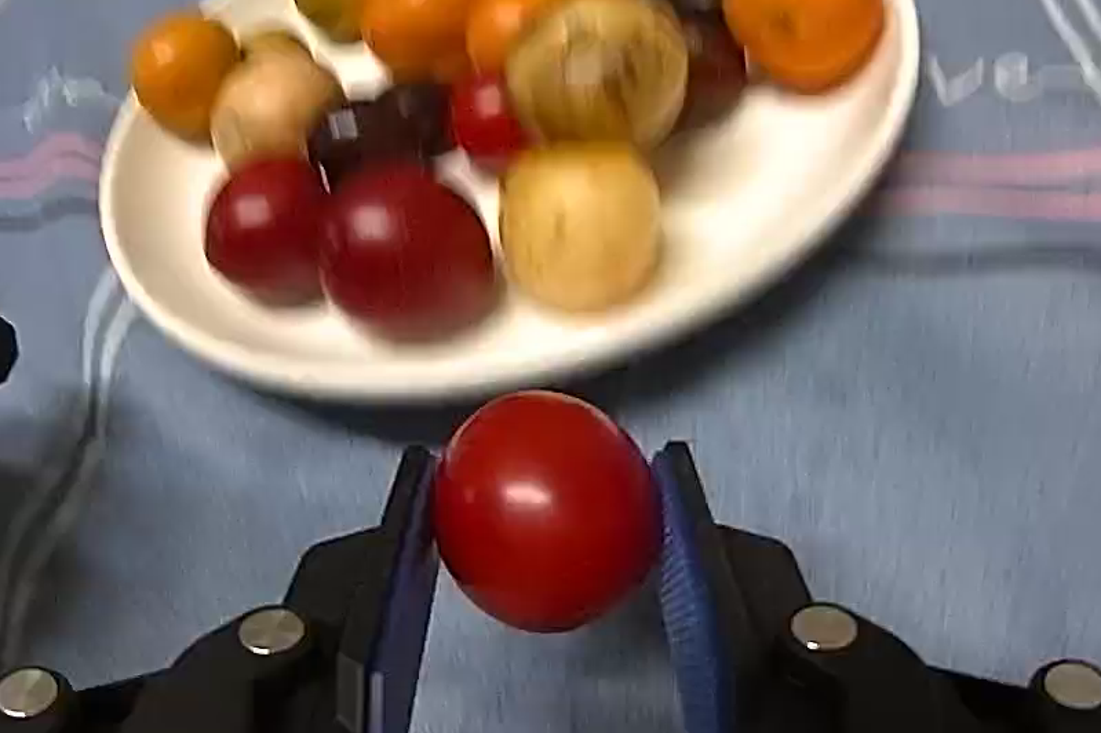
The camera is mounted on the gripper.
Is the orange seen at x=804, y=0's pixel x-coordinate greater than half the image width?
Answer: yes
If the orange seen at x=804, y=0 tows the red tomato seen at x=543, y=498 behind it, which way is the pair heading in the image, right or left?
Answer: right
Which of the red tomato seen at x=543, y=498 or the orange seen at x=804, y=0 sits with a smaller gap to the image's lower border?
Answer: the red tomato
